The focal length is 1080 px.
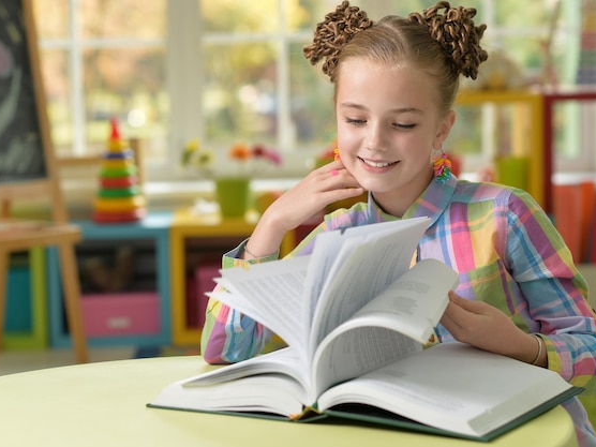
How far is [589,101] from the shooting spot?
3832 mm

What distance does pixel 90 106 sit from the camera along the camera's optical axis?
413 cm

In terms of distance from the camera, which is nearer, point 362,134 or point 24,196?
point 362,134

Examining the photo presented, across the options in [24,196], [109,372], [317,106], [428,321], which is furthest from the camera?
[317,106]

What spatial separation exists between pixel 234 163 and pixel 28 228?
1104 millimetres

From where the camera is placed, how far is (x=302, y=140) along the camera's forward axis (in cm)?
423

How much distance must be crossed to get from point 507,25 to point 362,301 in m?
3.32

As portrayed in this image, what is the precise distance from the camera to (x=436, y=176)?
134 cm

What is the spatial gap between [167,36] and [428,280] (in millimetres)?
3201

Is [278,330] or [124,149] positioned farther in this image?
[124,149]

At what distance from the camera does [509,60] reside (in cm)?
358

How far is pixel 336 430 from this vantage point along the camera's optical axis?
983 millimetres

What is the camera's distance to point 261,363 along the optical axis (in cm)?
107

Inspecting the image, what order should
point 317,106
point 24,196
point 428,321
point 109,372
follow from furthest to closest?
point 317,106 → point 24,196 → point 109,372 → point 428,321

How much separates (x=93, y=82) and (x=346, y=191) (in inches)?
119

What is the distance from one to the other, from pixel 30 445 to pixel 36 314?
2.74 m

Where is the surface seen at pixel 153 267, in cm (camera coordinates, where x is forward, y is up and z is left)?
(384, -16, 52)

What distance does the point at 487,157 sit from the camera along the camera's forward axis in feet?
14.0

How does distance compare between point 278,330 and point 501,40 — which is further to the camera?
point 501,40

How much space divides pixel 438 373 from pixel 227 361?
0.34 meters

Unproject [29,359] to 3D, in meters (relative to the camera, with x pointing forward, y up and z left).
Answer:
(3.44, -0.44, 0.86)

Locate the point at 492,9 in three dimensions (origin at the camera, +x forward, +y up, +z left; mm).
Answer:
(4153, 827, -750)

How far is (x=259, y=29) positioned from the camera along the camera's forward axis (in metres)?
4.11
